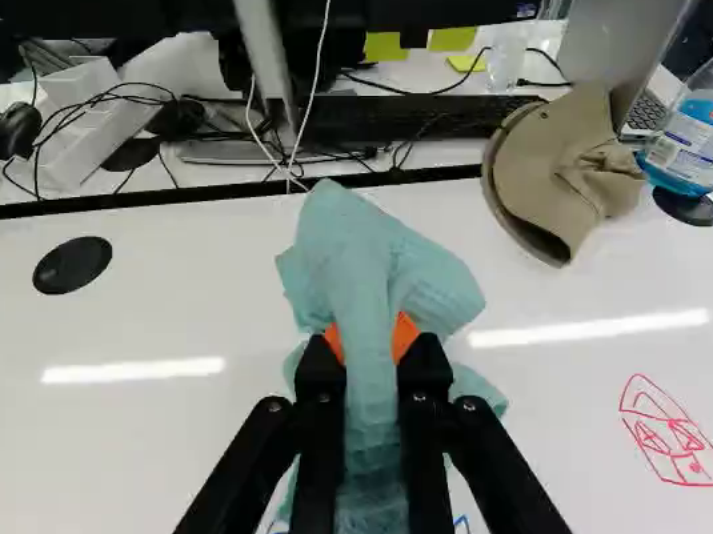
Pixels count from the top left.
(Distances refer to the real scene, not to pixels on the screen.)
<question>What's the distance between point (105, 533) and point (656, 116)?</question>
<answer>Somewhere around 89.2 cm.</answer>
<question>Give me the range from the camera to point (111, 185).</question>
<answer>The camera is 48.0 cm from point (111, 185).</answer>
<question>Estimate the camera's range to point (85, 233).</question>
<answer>I'd say 43.3 cm.</answer>
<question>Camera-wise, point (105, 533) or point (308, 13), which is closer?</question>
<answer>Point (105, 533), I think.</answer>
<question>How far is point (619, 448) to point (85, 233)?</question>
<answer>That's roughly 64.6 cm.</answer>
